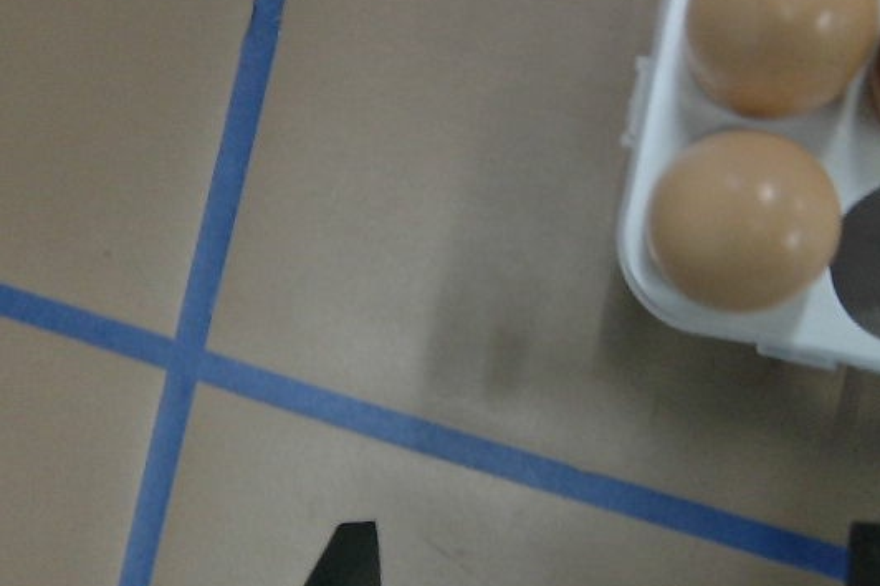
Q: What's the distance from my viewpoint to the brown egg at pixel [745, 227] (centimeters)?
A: 15.9 centimeters.
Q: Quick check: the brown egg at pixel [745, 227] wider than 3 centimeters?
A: Yes.
